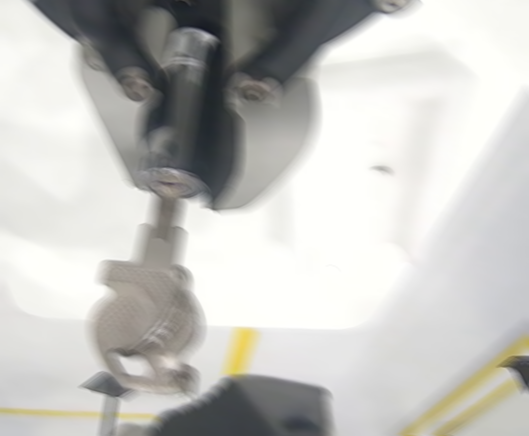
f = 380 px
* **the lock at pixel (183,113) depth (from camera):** 10 centimetres.
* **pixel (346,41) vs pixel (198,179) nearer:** Pixel (198,179).
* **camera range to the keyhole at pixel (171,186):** 10 centimetres.
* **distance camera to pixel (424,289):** 184 centimetres.
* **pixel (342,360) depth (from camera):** 233 centimetres.
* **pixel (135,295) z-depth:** 10 centimetres.
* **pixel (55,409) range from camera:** 259 centimetres.
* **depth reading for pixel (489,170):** 134 centimetres.
